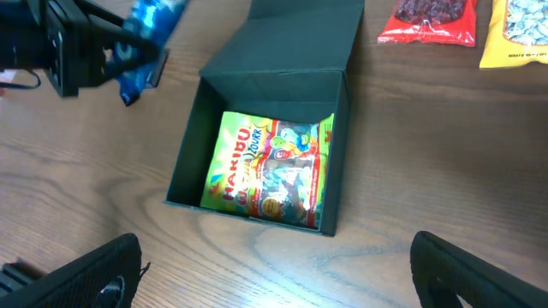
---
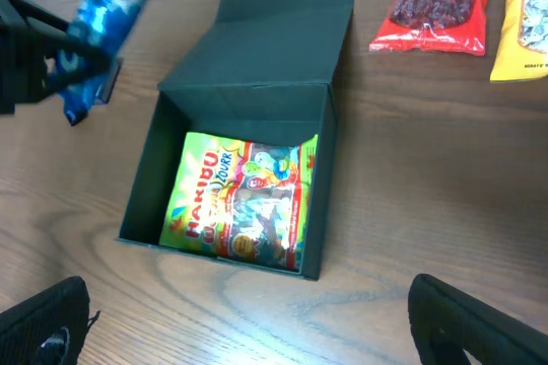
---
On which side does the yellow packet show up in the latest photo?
Right.
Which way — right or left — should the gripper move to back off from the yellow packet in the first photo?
Left.
